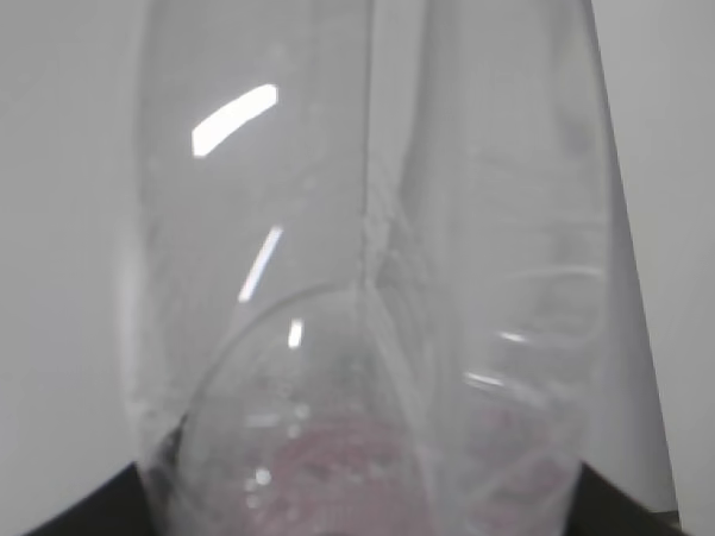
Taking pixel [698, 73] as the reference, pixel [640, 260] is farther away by six centimetres.
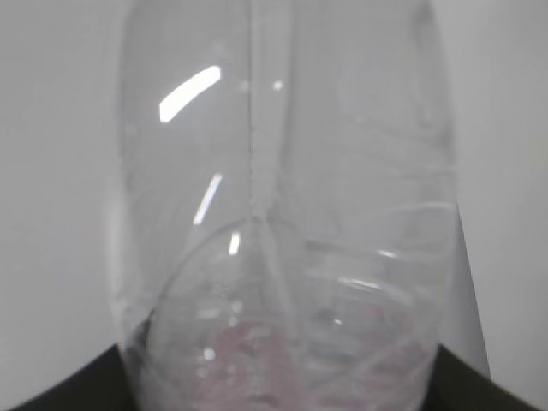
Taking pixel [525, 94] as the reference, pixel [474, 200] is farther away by seven centimetres.
